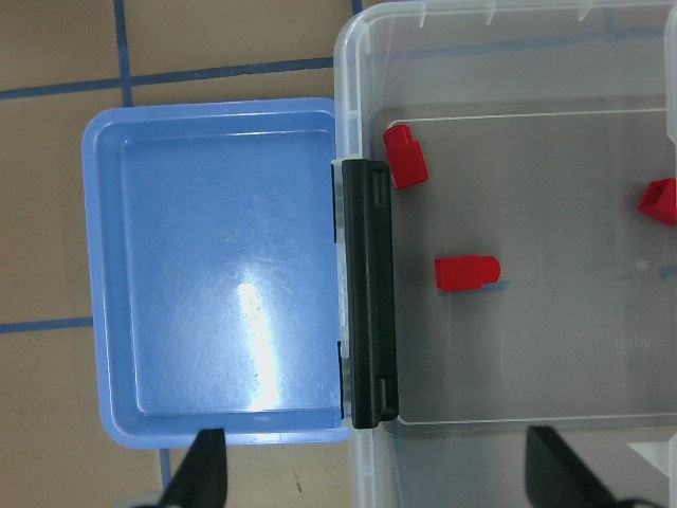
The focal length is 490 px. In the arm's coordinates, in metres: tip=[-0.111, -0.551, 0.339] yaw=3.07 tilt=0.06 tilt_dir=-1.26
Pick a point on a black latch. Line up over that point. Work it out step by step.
Black latch: at (372, 381)
Going straight down, the gripper lands at: (365, 330)
Offset right in the picture ≈ 0.004 m
Offset up in the picture ≈ -0.034 m
Picture right, in the arm's axes = (cos(yaw), sin(yaw)) = (cos(3.07), sin(3.07)) = (-0.997, 0.072)
Picture up, in the arm's axes = (-sin(yaw), cos(yaw)) = (-0.072, -0.997)
Move = offset right × picture right + offset up × picture up = 0.004 × (-0.997, 0.072) + (-0.034) × (-0.072, -0.997) = (-0.002, 0.034) m
Goal = tip + move = (-0.111, -0.551) + (-0.002, 0.034) = (-0.113, -0.517) m
Length of the move = √((-0.002)² + 0.034²) = 0.034 m
Already lined up (within 0.02 m)? 0.034 ≥ 0.02, so no
